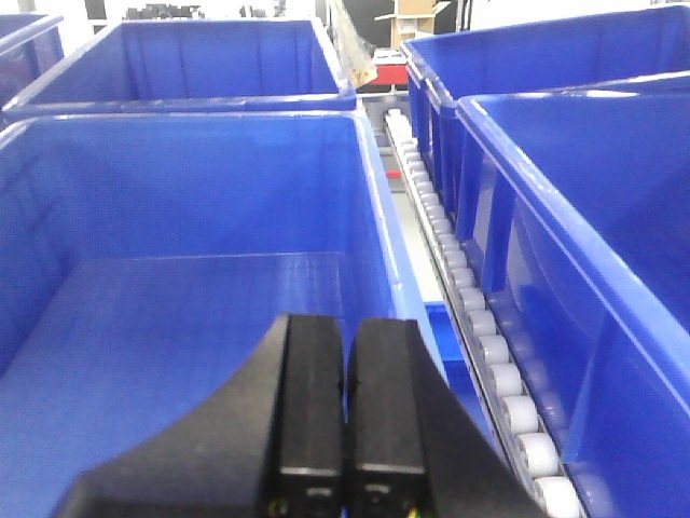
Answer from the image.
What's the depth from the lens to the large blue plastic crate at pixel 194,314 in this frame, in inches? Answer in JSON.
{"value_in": 20.2}

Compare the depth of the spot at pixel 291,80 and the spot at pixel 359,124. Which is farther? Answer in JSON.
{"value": "spot at pixel 291,80"}

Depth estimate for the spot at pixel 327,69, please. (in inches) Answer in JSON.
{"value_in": 27.4}

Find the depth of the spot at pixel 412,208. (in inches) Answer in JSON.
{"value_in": 30.7}

